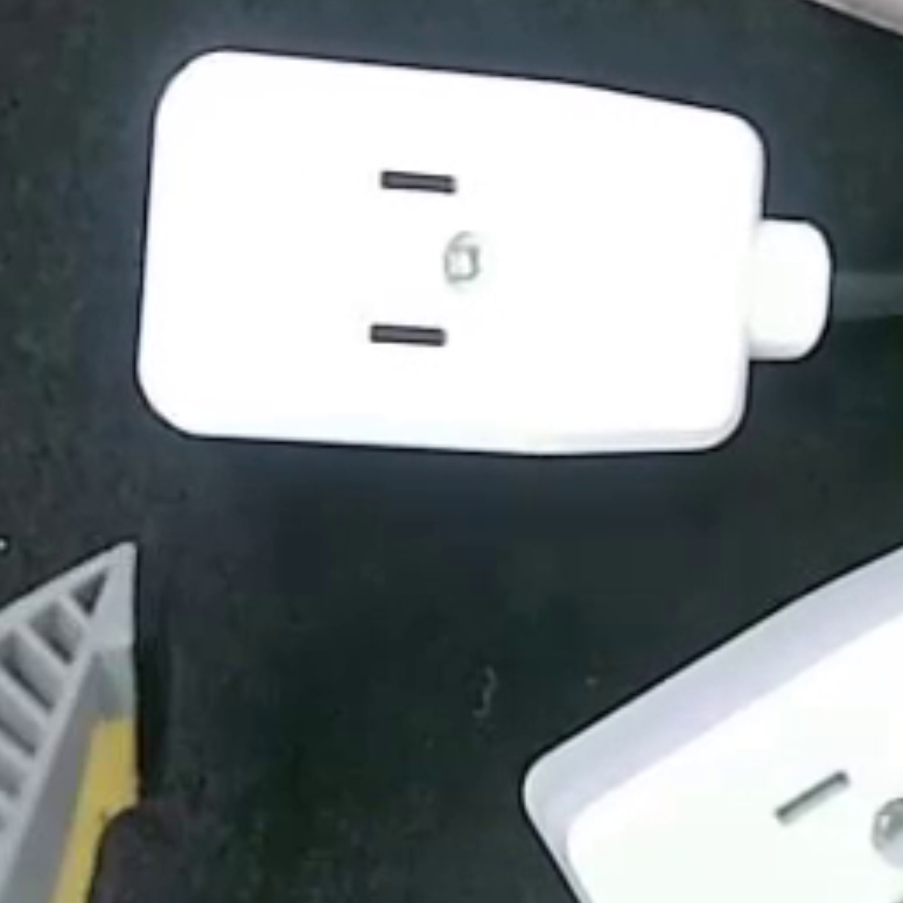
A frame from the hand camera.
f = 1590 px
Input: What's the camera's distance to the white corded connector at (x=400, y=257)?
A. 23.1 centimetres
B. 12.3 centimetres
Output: B
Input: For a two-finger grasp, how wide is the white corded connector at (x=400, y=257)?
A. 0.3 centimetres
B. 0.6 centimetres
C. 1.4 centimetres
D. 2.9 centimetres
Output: D
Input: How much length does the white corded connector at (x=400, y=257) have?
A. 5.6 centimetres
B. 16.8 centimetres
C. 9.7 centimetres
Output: A
